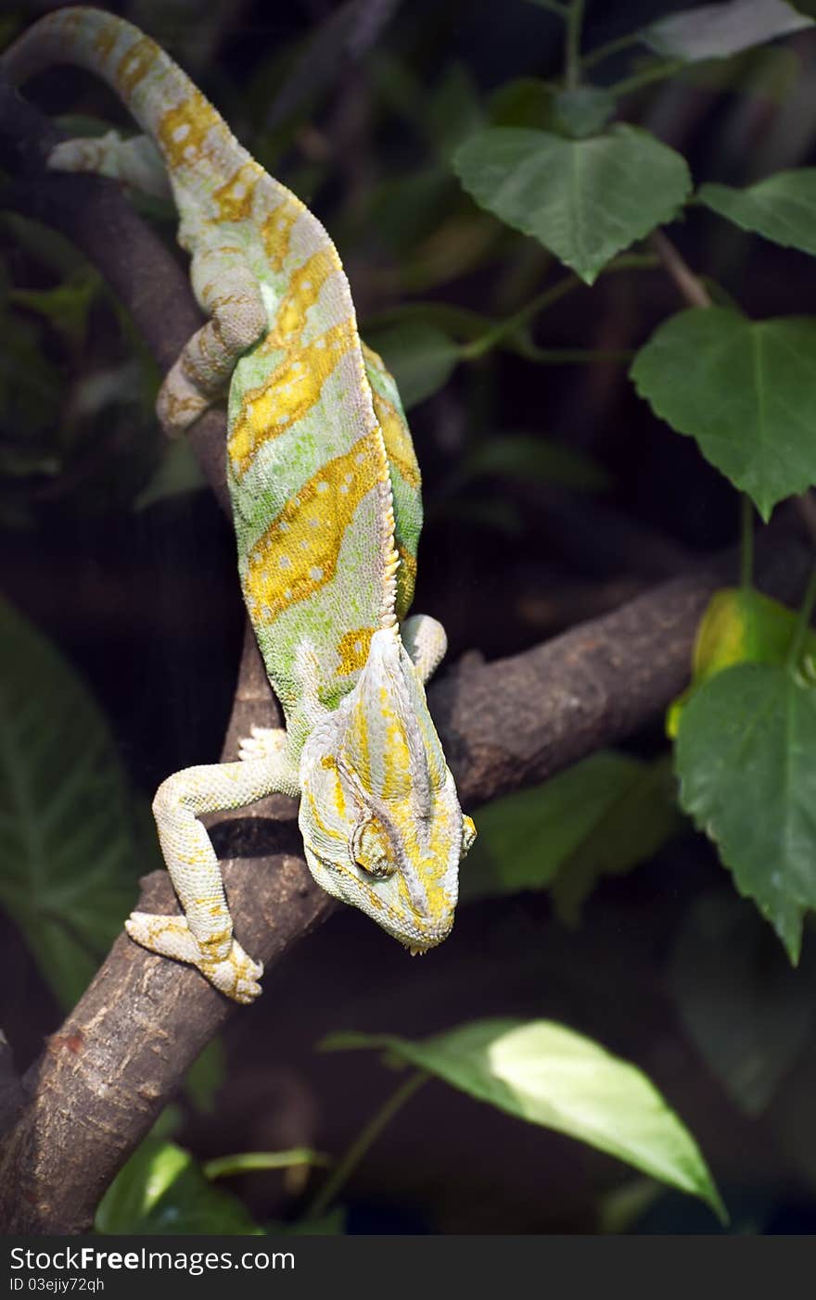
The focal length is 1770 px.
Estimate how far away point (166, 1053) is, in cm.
35.4
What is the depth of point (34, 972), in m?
0.38
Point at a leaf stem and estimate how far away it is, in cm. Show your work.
Location: (547, 303)
Edge pixels: (461, 352), (651, 254)
Apparent span = √((651 − 461)² + (352 − 254)²) = 214 px
Physical span ≈ 5.5 cm
Depth = focal length × physical span ÷ apparent span = 1770 × 5.5 ÷ 214 = 45.5 cm
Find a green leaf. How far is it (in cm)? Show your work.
Location: (560, 1090)
Edge pixels: (334, 1035), (716, 1191)
Apparent span = √((716 − 334)² + (1191 − 1035)²) = 413 px
Physical span ≈ 9.8 cm
Depth = focal length × physical span ÷ apparent span = 1770 × 9.8 ÷ 413 = 42.0 cm
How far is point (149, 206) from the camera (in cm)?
40.6
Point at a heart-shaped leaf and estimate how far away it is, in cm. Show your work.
Location: (576, 189)
Edge pixels: (458, 173), (682, 202)
Apparent span = √((682 − 458)² + (202 − 173)²) = 226 px
Physical span ≈ 5.0 cm
Depth = focal length × physical span ÷ apparent span = 1770 × 5.0 ÷ 226 = 39.2 cm
